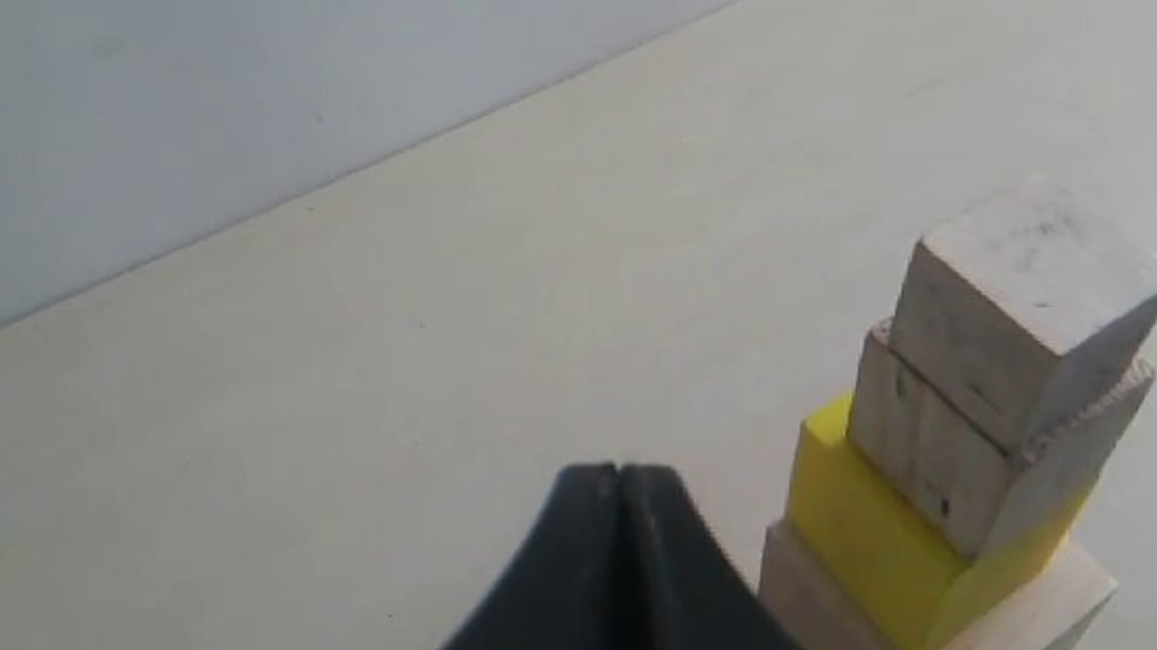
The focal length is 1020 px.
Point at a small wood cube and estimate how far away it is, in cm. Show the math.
Location: (1029, 304)
Edges: (943, 393), (1102, 218)
Span in the image = sqrt((1102 - 943)^2 + (393 - 218)^2) = 236 px
Actual span ≈ 5.3 cm
Depth = focal length * actual span / span in the image = 1020 * 5.3 / 236 = 22.9 cm
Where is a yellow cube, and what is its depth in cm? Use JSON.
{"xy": [892, 559], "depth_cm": 29.3}
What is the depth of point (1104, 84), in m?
0.625
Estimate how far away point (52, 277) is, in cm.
53.2
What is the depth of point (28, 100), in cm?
46.9
